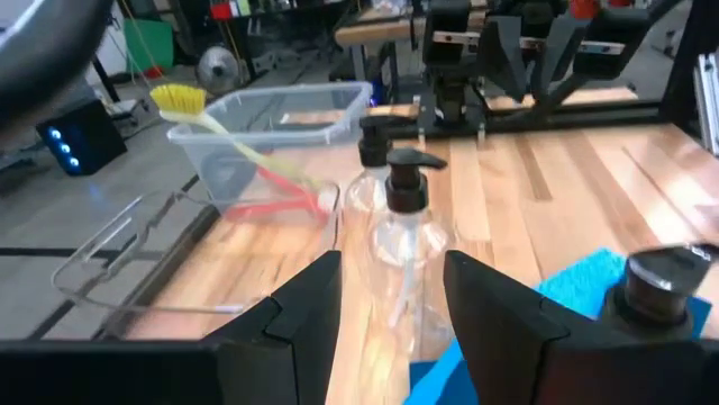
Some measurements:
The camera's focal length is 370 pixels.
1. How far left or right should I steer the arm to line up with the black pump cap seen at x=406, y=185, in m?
right: 0.019 metres
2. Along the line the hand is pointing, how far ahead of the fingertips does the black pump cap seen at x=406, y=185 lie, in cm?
13.9 centimetres
